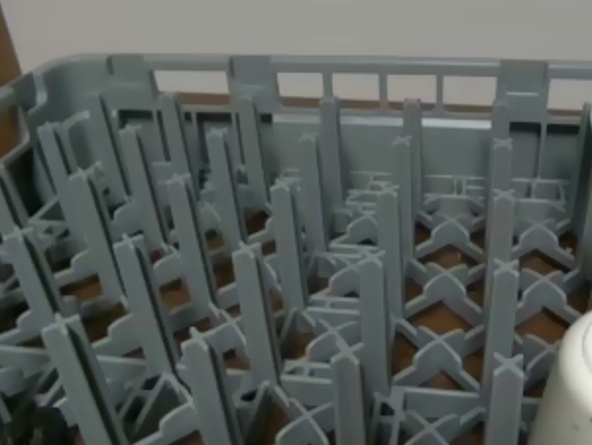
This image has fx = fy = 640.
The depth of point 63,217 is 19 in.
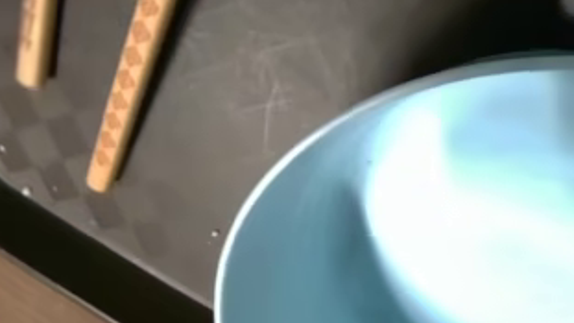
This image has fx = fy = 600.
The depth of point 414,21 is 5 in.
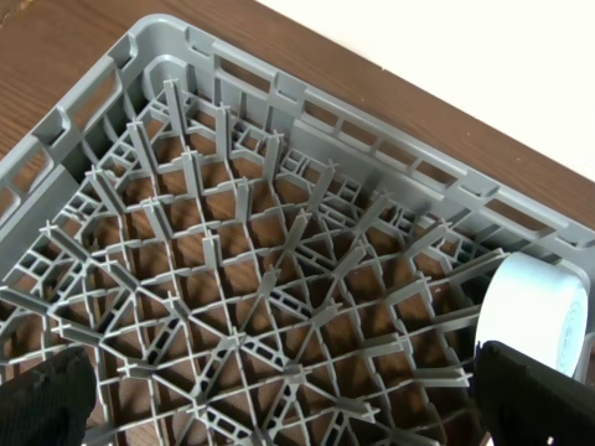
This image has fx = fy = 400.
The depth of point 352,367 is 14 in.
